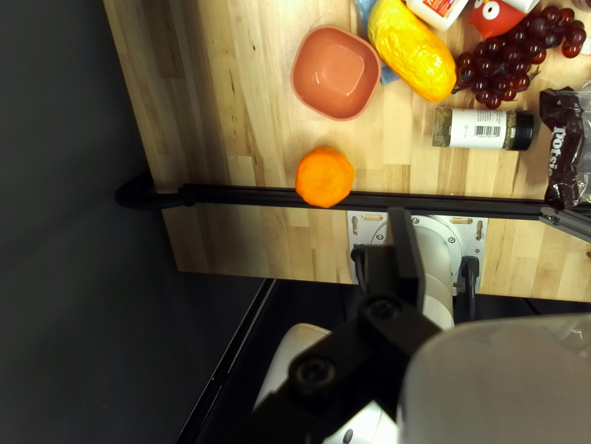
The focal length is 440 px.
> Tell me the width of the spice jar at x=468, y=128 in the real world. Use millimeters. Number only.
41
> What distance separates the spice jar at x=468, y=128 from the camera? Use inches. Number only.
18.7
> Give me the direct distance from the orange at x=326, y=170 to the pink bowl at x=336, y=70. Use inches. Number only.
4.5
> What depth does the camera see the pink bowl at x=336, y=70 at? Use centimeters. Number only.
49.9
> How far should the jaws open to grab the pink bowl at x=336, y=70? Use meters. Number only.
0.095
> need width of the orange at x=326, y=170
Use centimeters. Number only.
6.9
